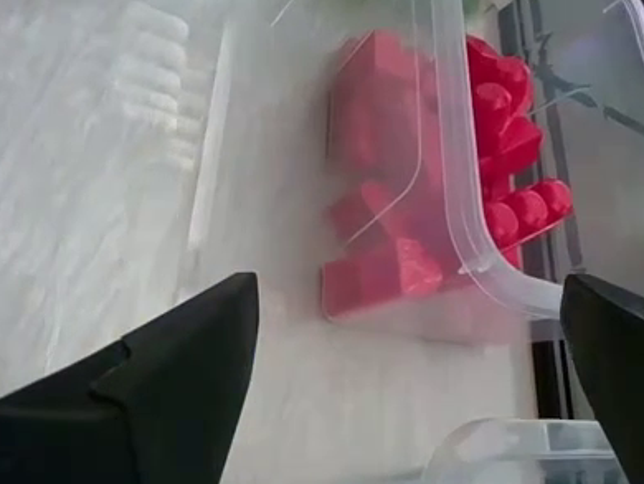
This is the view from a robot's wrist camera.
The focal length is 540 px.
1. Along the gripper's pointing direction, would the red block near 392,273 lie beyond a 20 centimetres advance?
No.
2. Tell me if the tool tip is pointed at the red block near 392,273 with no more than 4 centimetres of miss.
No.
